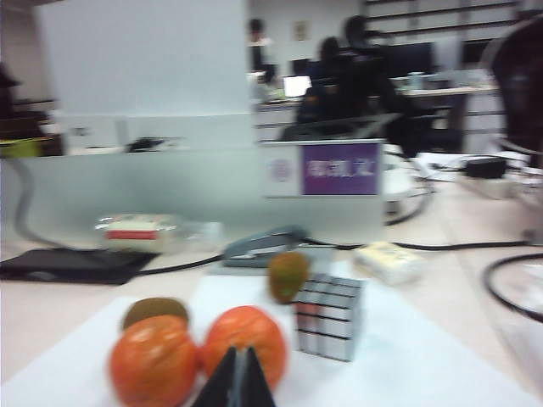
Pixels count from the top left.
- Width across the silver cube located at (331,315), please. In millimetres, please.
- My estimate is 73 mm.
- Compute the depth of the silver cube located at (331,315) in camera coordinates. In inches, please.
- The depth is 14.3 in.
